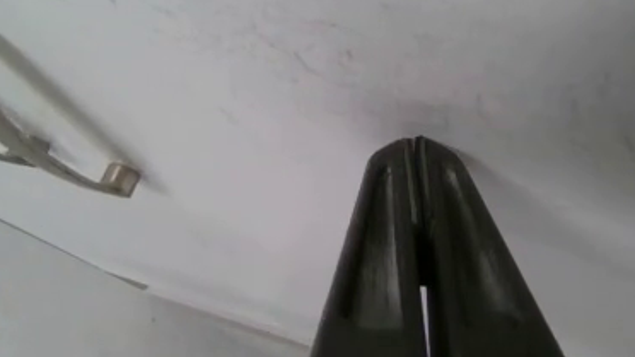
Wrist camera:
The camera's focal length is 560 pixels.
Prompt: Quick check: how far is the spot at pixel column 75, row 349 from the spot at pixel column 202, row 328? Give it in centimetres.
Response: 21.6 cm

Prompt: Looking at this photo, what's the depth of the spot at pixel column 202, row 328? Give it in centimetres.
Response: 93.5 cm

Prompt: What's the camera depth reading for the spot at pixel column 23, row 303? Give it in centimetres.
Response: 100.8 cm

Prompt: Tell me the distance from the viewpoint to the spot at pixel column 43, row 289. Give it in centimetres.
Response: 101.3 cm

